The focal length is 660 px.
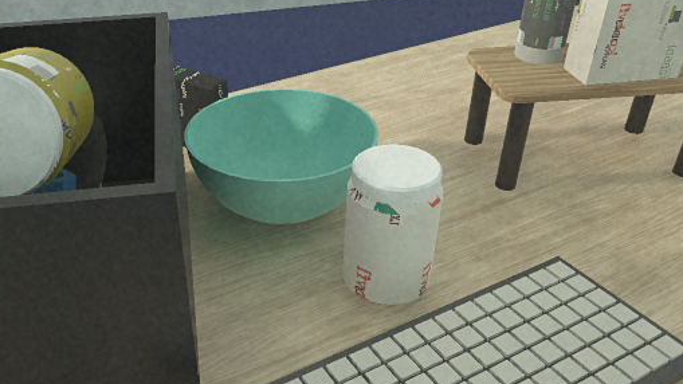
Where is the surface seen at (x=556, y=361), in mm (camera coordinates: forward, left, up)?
(473, -146, -117)

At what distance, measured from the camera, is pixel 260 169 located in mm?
680

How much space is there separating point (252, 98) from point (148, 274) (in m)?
0.333

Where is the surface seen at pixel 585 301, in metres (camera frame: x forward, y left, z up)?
(0.522, -0.182, -0.083)

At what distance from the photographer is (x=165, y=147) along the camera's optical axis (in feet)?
1.278

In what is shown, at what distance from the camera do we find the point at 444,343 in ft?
1.566

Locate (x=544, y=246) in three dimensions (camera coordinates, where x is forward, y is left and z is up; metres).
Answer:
(0.605, -0.176, -0.048)

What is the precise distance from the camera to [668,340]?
49.2 cm

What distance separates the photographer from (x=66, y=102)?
0.389 metres

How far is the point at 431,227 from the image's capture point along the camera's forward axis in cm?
49.7

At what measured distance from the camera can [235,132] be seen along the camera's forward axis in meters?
0.674

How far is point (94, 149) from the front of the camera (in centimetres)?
47.8

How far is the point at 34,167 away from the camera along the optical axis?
0.368 meters
